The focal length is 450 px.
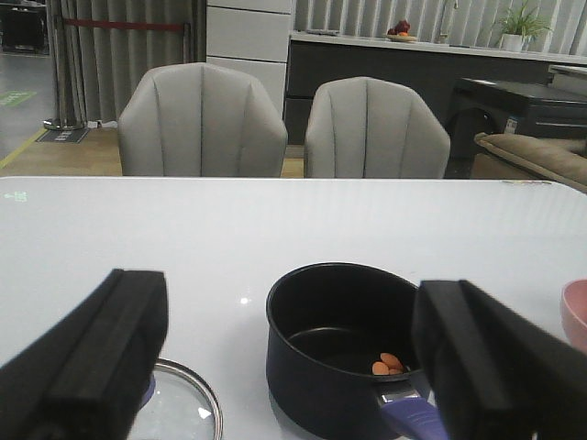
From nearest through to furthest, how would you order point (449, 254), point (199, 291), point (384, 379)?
point (384, 379)
point (199, 291)
point (449, 254)

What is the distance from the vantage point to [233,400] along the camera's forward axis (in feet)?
1.384

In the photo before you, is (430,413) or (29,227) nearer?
(430,413)

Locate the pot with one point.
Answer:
(340, 368)

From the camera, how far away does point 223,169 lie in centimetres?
140.1

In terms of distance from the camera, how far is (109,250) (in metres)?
0.646

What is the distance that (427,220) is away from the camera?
0.840 metres

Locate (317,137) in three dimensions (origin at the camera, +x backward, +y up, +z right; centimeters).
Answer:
(-133.2, 18.3, 7.0)

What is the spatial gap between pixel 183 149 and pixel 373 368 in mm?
1041

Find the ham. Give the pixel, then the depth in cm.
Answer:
(389, 364), 47.2 cm

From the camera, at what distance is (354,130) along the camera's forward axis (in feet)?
4.751

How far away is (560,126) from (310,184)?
5.121ft

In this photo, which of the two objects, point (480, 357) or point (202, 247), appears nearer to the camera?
point (480, 357)

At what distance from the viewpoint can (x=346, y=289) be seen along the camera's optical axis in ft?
1.624

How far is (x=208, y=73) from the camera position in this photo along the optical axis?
1.374 metres

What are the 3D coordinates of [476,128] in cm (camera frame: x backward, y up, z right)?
(-205.5, 32.2, 82.8)

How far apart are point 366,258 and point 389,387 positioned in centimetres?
35.4

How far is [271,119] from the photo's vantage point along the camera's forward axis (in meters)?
1.334

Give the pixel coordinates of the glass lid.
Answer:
(179,409)

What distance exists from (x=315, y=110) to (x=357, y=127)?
0.164 m
